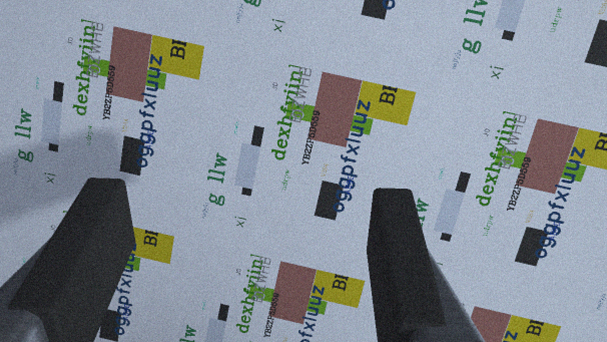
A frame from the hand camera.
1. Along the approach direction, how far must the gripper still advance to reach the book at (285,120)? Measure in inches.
2.2 in
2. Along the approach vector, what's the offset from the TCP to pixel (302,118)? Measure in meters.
0.056 m
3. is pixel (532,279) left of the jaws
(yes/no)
no
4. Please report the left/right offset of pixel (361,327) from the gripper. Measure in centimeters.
3.0 cm right
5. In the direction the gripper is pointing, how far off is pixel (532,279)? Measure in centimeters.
3.9 cm
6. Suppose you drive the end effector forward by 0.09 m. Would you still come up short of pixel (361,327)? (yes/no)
no
